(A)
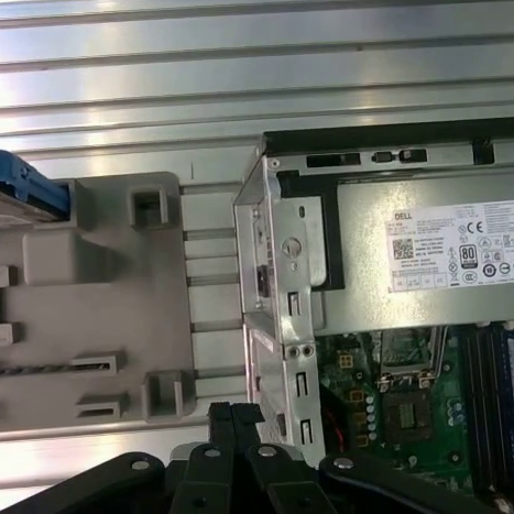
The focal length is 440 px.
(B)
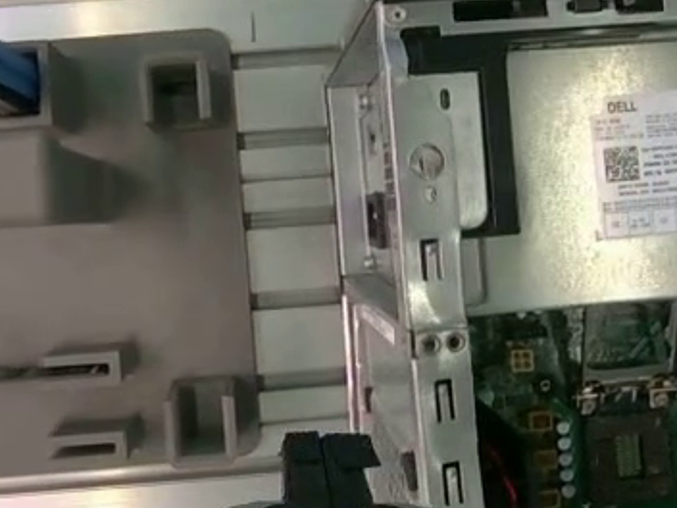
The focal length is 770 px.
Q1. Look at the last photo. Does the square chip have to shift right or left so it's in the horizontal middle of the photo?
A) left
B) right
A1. A

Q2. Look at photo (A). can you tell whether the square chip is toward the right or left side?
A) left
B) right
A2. B

